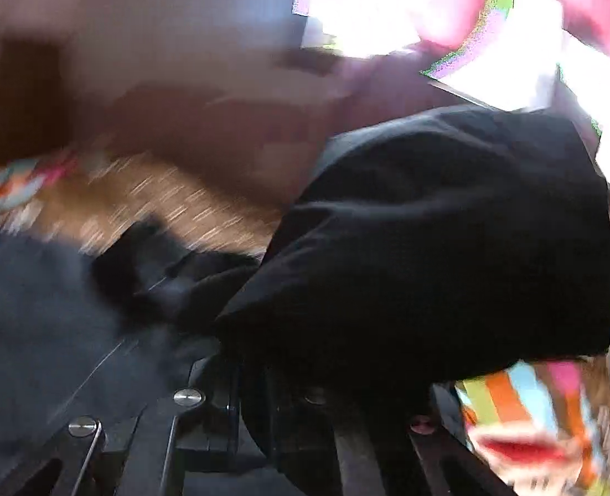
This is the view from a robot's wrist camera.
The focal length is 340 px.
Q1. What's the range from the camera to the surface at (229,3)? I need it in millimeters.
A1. 860 mm, roughly.

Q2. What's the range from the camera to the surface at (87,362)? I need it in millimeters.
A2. 278 mm, roughly.

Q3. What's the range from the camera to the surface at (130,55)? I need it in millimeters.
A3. 947 mm, roughly.

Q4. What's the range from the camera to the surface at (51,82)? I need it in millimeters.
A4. 881 mm, roughly.

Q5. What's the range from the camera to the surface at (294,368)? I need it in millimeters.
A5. 87 mm, roughly.

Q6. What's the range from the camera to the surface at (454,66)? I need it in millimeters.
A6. 848 mm, roughly.

